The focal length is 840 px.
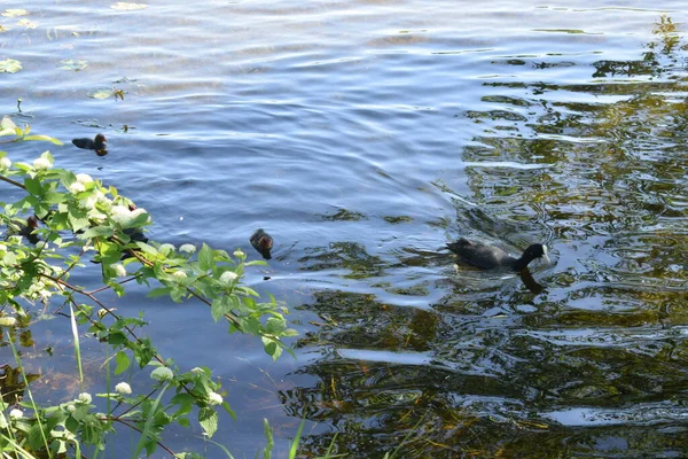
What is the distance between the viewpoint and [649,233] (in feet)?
27.3

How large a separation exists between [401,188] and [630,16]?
30.0ft

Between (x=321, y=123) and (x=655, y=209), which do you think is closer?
(x=655, y=209)

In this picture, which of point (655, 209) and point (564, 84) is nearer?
point (655, 209)

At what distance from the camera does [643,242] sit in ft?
26.7

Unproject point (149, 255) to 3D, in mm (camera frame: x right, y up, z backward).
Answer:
(-855, -114, -3707)

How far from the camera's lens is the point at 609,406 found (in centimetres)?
575

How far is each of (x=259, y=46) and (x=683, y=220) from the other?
864cm

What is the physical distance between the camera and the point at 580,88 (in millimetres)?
12648

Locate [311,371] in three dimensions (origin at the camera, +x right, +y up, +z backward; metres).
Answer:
(-0.24, -1.04, -6.17)

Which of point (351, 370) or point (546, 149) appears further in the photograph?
point (546, 149)

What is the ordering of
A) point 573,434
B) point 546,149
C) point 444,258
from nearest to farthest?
point 573,434 < point 444,258 < point 546,149

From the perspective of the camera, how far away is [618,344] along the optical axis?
6508 millimetres

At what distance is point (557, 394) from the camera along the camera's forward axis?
591cm

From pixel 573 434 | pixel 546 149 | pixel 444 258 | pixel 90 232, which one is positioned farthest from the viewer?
pixel 546 149

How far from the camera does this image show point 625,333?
6.67 metres

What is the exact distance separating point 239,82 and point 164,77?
1239 millimetres

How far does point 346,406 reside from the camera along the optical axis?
18.8ft

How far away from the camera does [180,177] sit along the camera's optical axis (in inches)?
384

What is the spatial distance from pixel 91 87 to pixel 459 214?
6.61m

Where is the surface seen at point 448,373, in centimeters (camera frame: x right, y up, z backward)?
(77, -105, -614)

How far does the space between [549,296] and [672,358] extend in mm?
1365

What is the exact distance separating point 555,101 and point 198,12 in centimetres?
785
